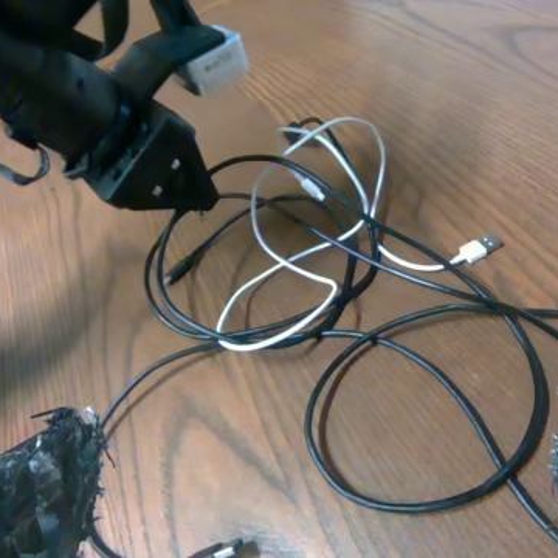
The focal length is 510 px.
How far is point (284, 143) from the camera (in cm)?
52.4
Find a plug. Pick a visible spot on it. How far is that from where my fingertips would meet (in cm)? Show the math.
Where the fingertips would meet: at (313, 461), depth: about 9.5 cm
Plug: at (206, 75), depth: about 31.3 cm
Forward = object depth - fingertip depth = 31.3 - 9.5 = 21.8 cm
Right of the fingertips: about -6.7 cm
Down from the fingertips: about -16.0 cm
Distance = sqrt(forward^2 + right^2 + down^2) = sqrt(21.8^2 + (-6.7)^2 + (-16.0)^2) = 27.9 cm
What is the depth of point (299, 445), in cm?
30.5
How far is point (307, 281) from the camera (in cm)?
39.0
